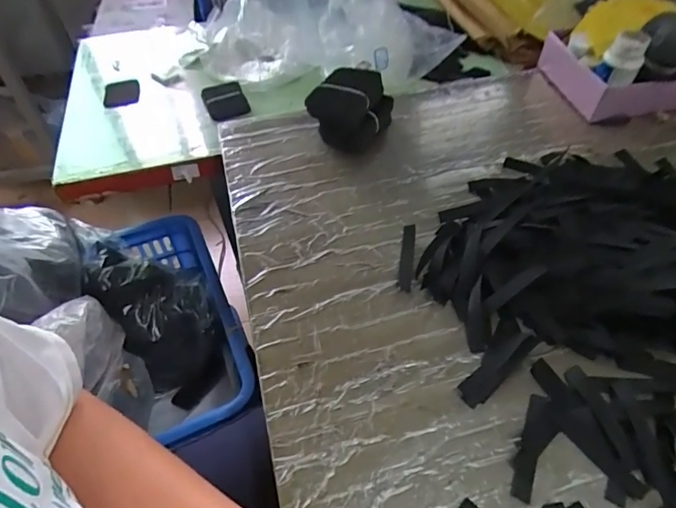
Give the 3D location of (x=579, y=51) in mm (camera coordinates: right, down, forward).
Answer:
(362, -303, 676)

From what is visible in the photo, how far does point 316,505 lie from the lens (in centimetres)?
34.9

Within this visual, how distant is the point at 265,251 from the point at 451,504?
0.31 meters

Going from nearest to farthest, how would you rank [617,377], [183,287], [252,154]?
[617,377], [252,154], [183,287]

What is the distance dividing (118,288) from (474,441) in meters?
0.58

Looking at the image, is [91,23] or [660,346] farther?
[91,23]

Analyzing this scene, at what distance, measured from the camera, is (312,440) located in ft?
1.25

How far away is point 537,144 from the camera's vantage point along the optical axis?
24.73 inches

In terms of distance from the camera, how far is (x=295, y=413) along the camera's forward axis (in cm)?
39.8

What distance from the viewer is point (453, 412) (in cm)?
39.7

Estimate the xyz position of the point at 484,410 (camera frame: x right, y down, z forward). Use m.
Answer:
(0.130, 0.139, 0.399)

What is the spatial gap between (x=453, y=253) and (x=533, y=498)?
244 millimetres

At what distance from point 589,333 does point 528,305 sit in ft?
0.20

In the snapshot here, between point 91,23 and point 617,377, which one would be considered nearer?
point 617,377

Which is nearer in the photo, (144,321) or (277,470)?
(277,470)

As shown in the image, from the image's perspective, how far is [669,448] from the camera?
0.37 m

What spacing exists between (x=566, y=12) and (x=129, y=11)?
1.57 meters

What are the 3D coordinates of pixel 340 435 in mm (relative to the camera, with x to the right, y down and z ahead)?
(2, 155, 385)

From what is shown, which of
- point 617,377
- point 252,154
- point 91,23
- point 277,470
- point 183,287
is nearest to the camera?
point 277,470

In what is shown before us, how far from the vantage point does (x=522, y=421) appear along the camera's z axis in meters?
0.39

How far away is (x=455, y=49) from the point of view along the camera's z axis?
85.2 centimetres

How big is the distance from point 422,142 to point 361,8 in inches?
11.63

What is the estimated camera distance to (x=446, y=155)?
626 mm
